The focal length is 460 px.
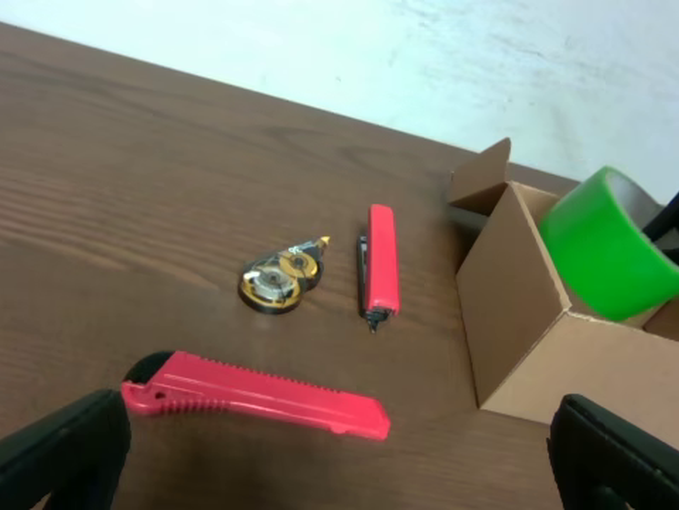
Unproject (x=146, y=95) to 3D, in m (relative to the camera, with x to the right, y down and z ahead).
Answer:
(-0.210, -0.173, 0.495)

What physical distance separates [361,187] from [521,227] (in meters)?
0.197

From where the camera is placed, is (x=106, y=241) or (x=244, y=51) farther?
(x=244, y=51)

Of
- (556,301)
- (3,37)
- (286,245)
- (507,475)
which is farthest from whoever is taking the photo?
(3,37)

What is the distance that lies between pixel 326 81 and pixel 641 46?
0.378 metres

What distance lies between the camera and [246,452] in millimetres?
239

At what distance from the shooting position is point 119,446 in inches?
3.74

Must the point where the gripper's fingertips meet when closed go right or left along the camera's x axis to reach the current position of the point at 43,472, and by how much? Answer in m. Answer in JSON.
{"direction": "left", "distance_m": 0.045}

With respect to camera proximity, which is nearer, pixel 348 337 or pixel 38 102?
pixel 348 337

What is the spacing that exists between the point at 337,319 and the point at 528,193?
180 mm

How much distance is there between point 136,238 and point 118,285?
1.86 inches

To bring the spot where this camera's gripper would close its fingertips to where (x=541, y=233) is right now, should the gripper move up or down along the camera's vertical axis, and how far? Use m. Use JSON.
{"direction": "up", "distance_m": 0.049}

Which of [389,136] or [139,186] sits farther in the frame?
[389,136]

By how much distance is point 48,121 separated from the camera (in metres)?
0.411

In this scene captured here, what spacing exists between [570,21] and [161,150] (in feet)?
1.560

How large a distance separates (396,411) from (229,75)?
1.516 feet

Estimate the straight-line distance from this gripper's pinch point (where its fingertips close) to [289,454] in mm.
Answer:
169

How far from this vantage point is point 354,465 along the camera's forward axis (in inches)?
9.86

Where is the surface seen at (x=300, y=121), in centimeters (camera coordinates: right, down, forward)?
(-4.7, -16.1, 55.3)

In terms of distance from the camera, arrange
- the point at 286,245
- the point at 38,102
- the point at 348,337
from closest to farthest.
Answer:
1. the point at 348,337
2. the point at 286,245
3. the point at 38,102

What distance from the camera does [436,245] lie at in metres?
0.434

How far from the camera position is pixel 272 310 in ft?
1.022

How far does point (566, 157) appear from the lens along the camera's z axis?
0.635m

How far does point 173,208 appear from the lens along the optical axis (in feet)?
1.206

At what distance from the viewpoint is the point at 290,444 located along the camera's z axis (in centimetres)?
25.0

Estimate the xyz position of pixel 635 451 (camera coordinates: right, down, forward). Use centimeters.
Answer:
(4.6, 3.0, 7.0)

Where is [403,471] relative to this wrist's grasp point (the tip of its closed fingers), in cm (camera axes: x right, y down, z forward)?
(3.7, 8.7, 16.1)
